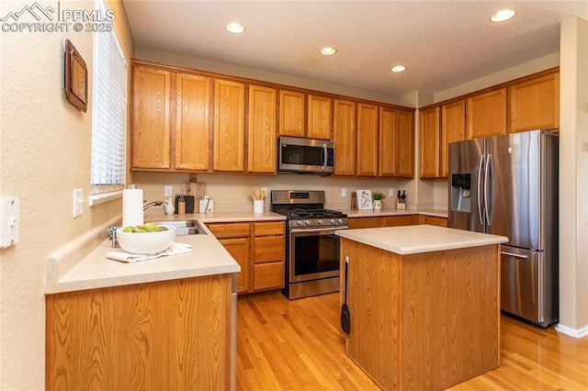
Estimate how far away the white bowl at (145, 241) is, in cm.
123.9
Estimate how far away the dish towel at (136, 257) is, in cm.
124.6
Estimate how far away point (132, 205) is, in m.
1.60
